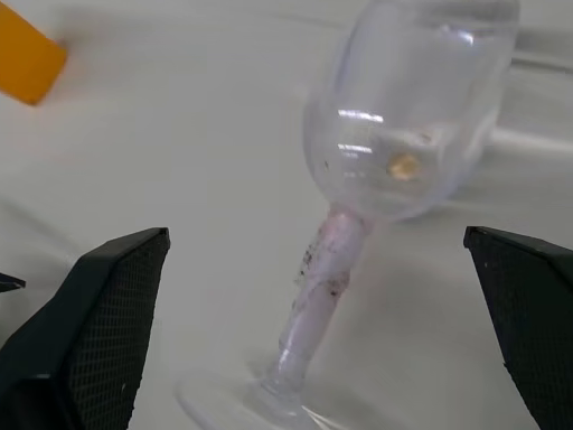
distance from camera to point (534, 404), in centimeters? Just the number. 8.0
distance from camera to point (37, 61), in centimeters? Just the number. 31.9
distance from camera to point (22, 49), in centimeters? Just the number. 30.9
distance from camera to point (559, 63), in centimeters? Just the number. 19.5
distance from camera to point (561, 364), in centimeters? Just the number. 7.2
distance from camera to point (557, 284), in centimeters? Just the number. 7.3
